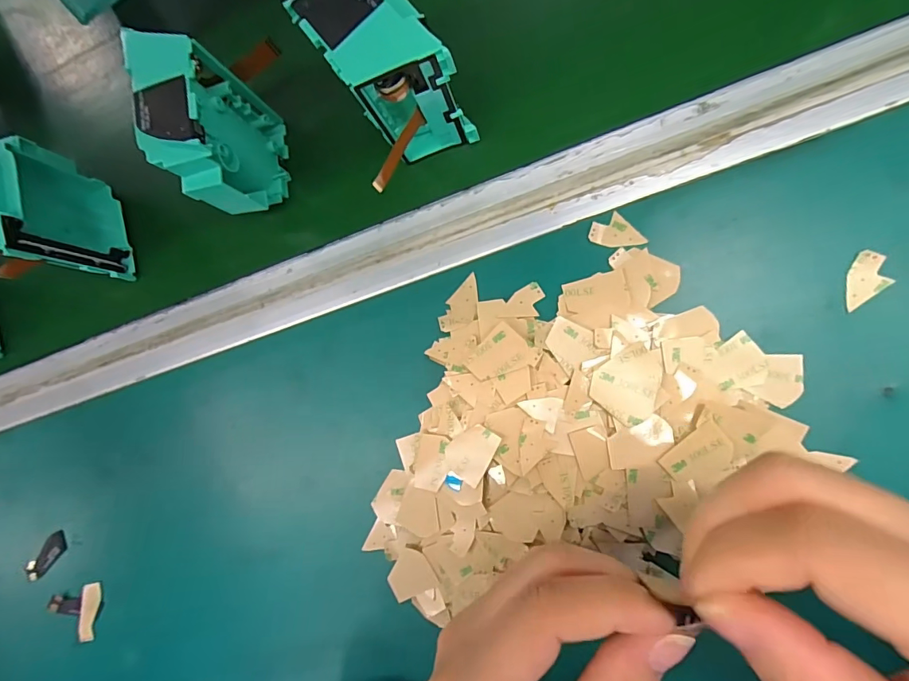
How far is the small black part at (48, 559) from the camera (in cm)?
29.9
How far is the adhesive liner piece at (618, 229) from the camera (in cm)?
22.6
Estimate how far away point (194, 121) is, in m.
0.220
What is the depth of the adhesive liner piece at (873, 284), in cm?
20.0
